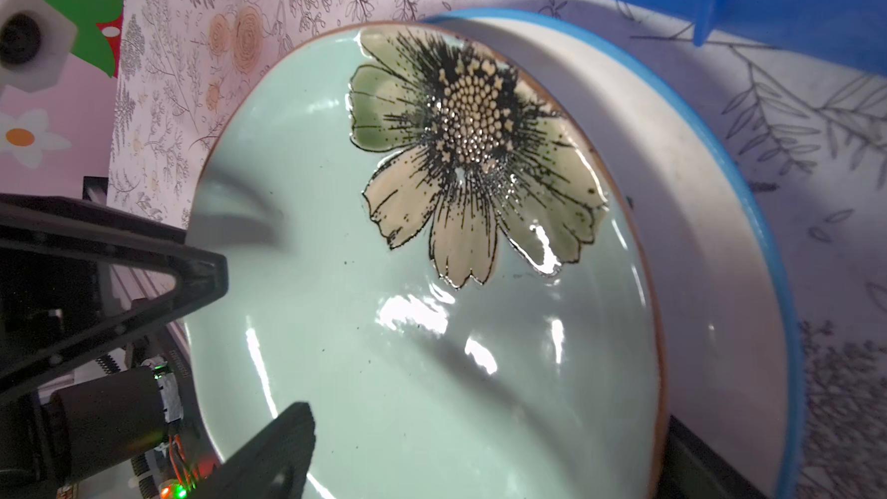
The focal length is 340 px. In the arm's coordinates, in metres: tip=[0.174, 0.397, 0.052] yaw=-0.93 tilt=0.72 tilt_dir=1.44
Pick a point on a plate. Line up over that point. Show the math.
Plate: pixel (410, 208)
Going straight down, the gripper lands at: (501, 394)
Error right in the picture ~ -0.034 m
Error up in the picture ~ 0.059 m
Picture right, in the arm's axes = (cos(yaw), sin(yaw)) = (cos(-0.93), sin(-0.93)) = (0.598, -0.802)
Picture up, in the arm's axes = (-sin(yaw), cos(yaw)) = (0.802, 0.598)
Move = error right * picture right + error up * picture up = -0.034 * (0.598, -0.802) + 0.059 * (0.802, 0.598) = (0.027, 0.063) m
New position = tip + move = (0.174, 0.397) + (0.027, 0.063) = (0.201, 0.460) m
Distance to move = sqrt(0.027**2 + 0.063**2) = 0.069 m
Lined up to begin with (within 0.02 m)? 0.069 >= 0.02, so no
